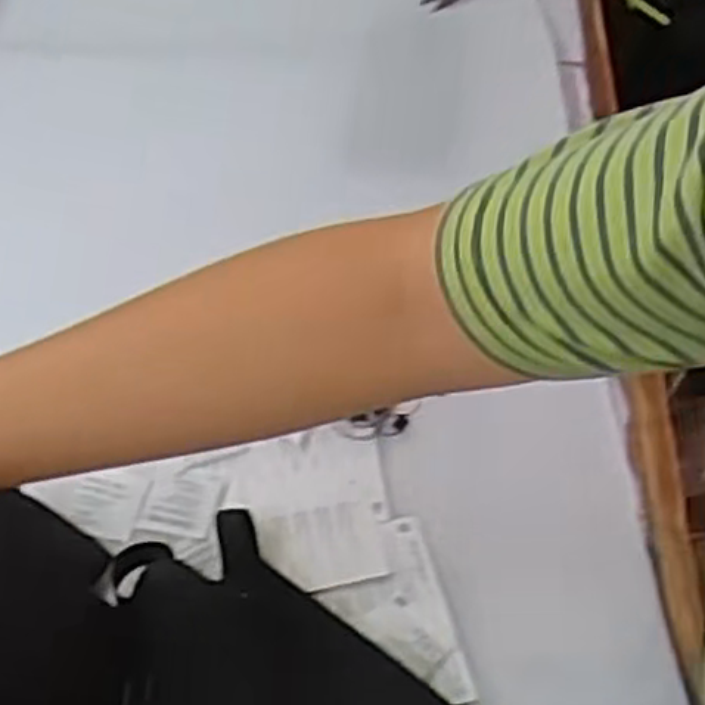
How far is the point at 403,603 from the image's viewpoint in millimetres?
548

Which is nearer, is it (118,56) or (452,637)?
(452,637)

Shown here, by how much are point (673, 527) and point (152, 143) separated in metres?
0.483

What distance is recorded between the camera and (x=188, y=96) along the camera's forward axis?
0.833 m

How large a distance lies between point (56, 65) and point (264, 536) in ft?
1.422

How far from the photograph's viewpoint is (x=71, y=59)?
78.6 centimetres

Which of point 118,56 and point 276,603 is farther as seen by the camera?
point 118,56

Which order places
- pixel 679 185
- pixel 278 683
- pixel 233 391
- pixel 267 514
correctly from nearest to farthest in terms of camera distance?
pixel 679 185 < pixel 233 391 < pixel 278 683 < pixel 267 514

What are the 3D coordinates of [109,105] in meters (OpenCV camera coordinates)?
(-0.195, -0.199, 0.805)

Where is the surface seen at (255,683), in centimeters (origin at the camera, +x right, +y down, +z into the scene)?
(-4.7, 15.8, 49.7)

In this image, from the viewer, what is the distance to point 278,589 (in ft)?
1.764

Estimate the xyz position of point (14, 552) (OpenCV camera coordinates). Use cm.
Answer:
(-17.5, 10.4, 52.0)

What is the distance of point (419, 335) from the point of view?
1.224 feet

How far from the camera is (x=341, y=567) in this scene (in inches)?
21.98

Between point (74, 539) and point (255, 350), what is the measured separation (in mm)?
234

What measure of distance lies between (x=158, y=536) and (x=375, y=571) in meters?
0.118

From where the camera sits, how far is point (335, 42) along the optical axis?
2.817 ft

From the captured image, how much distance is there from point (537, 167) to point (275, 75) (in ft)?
1.796

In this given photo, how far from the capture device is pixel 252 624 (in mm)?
516

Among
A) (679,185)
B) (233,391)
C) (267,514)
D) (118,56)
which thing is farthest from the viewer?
(118,56)

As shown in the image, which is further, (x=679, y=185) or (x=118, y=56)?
(x=118, y=56)

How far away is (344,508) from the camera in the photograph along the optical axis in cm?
57.8
